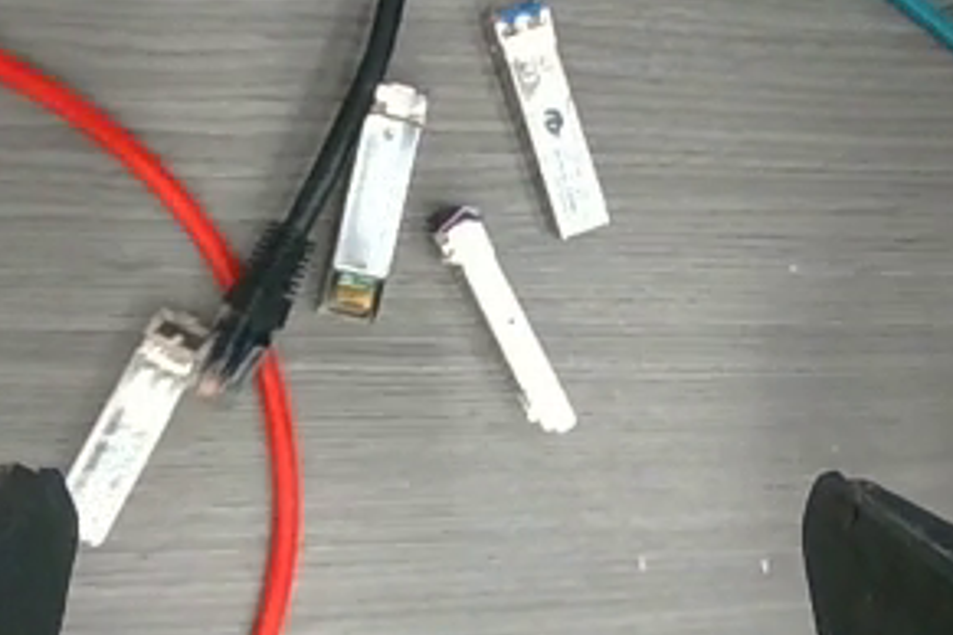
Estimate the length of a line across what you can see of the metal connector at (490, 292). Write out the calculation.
Physical span ≈ 5.7 cm
Edges: (450, 212), (558, 429)
Apparent span = √((558 − 450)² + (429 − 212)²) = 242 px
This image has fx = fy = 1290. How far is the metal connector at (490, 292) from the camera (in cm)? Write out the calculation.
Distance = focal length × physical span / apparent span = 1290 × 5.7 / 242 = 30.4 cm
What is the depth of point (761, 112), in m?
0.33
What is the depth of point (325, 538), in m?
0.31
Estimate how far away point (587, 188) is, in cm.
31.0
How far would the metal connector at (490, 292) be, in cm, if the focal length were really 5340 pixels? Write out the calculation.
Distance = focal length × physical span / apparent span = 5340 × 5.7 / 242 = 125.8 cm
